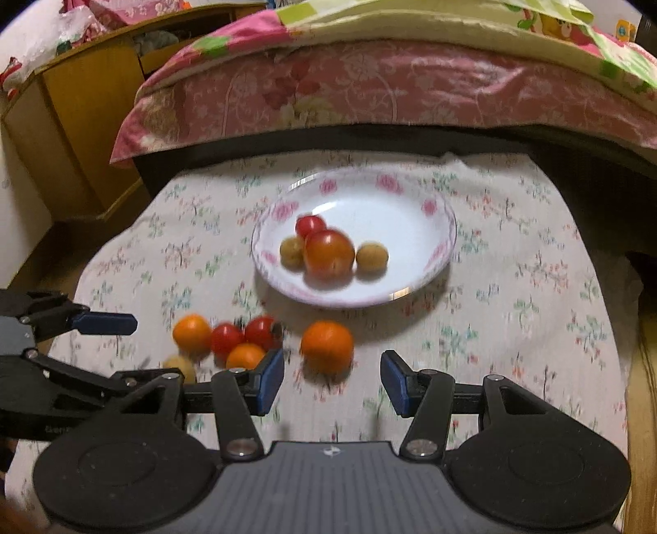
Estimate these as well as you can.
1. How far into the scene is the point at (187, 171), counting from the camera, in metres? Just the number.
0.452
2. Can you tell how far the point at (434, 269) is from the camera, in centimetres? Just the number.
21.6
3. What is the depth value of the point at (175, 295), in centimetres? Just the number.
28.2
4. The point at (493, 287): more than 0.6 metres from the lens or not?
no
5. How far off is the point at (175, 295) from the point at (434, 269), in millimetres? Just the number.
243
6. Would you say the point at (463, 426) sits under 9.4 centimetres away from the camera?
no
